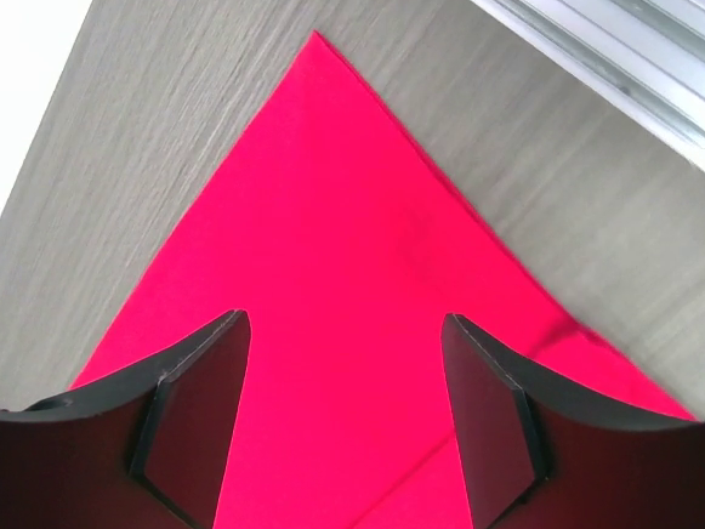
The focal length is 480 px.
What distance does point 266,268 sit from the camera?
30.1 cm

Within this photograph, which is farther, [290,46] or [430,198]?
[290,46]

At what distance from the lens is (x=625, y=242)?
0.722ft

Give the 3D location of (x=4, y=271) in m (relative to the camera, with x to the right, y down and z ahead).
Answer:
(-0.305, 0.006, 0.410)

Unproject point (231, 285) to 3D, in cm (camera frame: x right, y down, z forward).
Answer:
(-8.0, 1.4, 31.3)

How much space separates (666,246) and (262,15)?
0.252 metres

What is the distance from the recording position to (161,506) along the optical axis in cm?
8.4

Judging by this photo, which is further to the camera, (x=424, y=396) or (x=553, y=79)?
(x=424, y=396)

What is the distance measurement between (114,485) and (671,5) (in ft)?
0.876

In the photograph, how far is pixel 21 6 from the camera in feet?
1.059

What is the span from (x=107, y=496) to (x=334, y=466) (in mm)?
248

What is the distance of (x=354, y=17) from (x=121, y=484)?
0.258 meters

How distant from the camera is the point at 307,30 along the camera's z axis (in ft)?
0.897

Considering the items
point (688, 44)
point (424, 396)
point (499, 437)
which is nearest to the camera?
point (499, 437)

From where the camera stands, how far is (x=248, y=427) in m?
0.319

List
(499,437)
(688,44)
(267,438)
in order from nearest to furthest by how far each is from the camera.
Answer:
(499,437) → (688,44) → (267,438)

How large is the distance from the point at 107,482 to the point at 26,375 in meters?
0.436

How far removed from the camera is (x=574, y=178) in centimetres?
22.6

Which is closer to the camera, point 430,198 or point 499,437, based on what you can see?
point 499,437

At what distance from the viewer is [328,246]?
28.2 centimetres

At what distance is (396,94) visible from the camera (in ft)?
0.842

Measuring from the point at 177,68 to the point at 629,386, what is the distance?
0.323 meters

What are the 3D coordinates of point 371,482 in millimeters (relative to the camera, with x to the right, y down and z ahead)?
(12, 131, 286)
